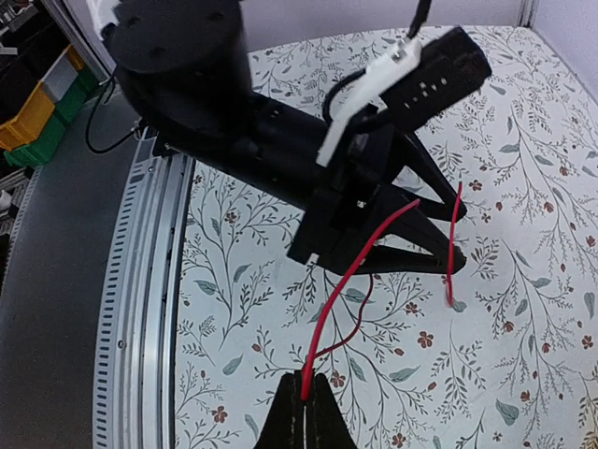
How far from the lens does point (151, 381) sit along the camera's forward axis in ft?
1.04

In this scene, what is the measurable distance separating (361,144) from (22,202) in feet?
2.56

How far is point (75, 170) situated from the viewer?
53.9 cm

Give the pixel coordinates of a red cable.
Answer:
[353, 265]

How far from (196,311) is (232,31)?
316 mm

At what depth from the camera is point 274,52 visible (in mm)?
568

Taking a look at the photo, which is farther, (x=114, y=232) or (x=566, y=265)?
(x=114, y=232)

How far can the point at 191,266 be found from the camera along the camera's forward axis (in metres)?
0.38

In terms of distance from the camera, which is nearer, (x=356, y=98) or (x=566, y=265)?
(x=356, y=98)

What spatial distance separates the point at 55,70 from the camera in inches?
20.92

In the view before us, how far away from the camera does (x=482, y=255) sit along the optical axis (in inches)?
12.30

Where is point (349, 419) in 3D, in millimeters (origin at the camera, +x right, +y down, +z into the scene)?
(48, 191, 266)

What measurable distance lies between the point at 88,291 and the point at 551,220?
0.64 metres

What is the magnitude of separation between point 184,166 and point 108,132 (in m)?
0.26

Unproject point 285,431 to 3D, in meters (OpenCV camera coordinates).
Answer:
(-0.003, 0.048, 0.062)

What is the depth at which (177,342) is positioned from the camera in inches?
13.22

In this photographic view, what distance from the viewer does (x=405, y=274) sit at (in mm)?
323

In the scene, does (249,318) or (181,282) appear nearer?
(249,318)
